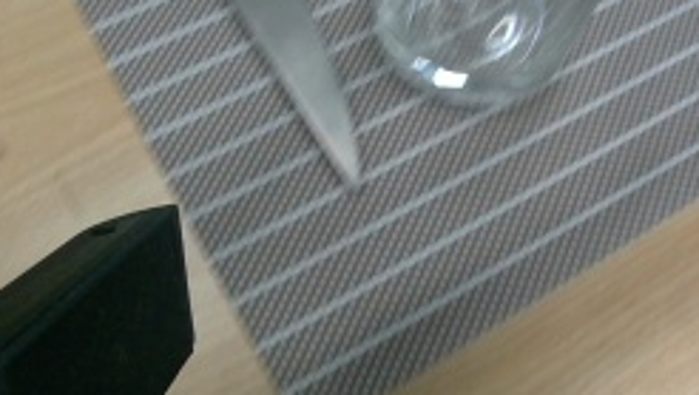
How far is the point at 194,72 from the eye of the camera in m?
0.182

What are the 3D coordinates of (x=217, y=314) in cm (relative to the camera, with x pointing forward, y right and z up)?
(16.0, -3.3, -3.0)

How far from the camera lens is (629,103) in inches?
6.70

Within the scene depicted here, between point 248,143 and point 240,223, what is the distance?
0.074ft

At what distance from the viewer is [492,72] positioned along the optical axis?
16.7cm

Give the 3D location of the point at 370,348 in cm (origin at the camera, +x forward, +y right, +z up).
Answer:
(15.5, 0.6, -3.8)

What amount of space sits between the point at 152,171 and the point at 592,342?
125 millimetres

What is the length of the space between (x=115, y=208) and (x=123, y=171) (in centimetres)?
1.0

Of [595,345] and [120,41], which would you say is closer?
[595,345]

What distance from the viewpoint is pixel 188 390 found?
155 millimetres

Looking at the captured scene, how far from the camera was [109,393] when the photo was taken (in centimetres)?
7.6

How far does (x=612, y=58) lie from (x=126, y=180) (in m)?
0.141

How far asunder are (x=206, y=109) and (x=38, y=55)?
0.051 metres

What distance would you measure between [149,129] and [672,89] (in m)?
0.149

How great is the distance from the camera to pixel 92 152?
0.177 metres

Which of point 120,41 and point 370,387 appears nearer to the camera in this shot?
point 370,387

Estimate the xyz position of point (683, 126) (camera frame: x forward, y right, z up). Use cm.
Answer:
(16.7, 9.6, 2.1)

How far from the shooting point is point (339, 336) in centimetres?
15.6

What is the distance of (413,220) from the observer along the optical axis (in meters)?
0.164

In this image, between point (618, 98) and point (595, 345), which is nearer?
point (595, 345)

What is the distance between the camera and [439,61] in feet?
0.549
